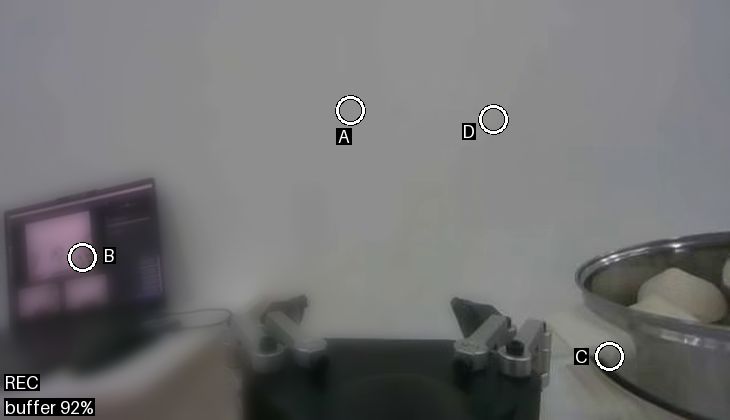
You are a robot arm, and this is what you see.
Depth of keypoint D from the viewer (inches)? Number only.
25.2
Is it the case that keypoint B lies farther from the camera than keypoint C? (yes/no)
yes
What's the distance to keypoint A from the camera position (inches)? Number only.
26.5
